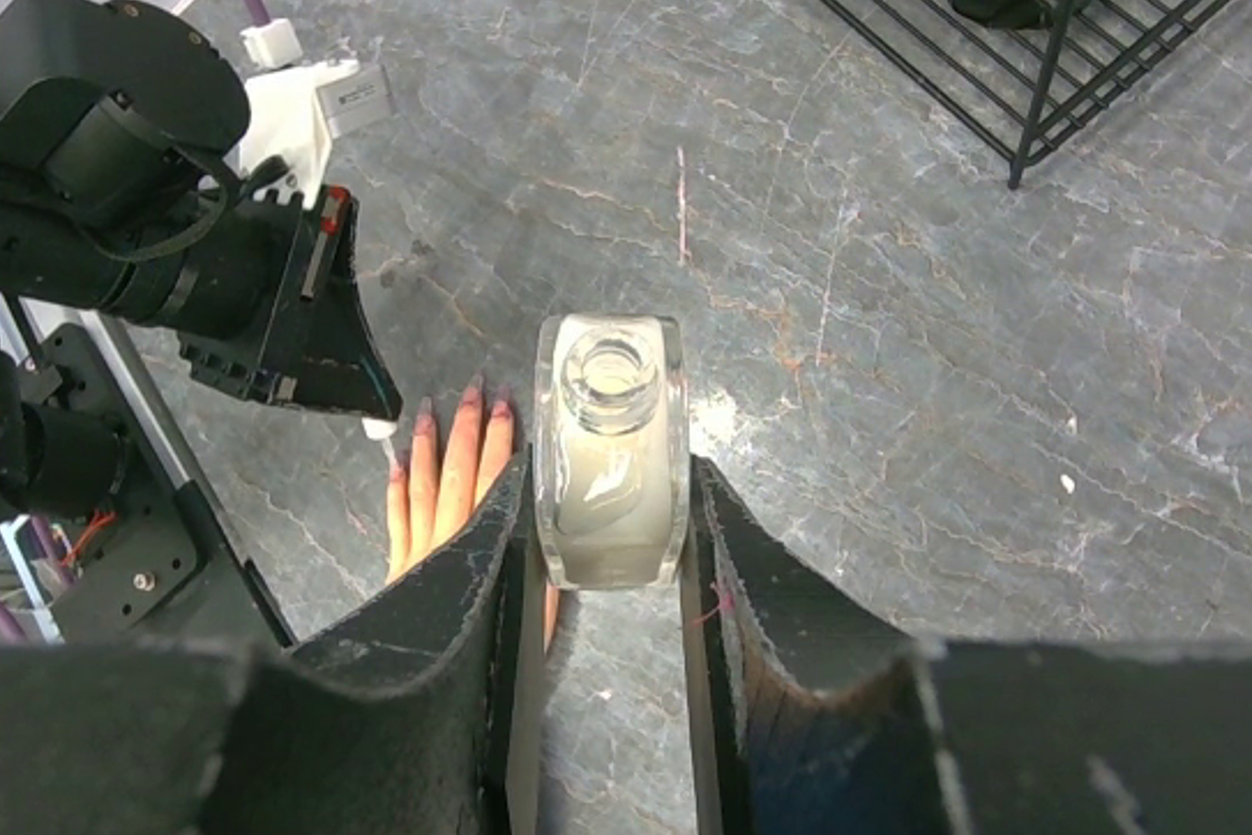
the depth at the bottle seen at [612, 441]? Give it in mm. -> About 124 mm.
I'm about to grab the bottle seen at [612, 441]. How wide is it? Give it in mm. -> 22 mm
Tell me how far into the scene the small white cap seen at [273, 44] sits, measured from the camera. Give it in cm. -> I'd say 40.4 cm.
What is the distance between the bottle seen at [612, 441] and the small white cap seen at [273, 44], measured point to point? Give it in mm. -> That's roughly 356 mm.
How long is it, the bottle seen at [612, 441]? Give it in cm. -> About 3.9 cm, I think.
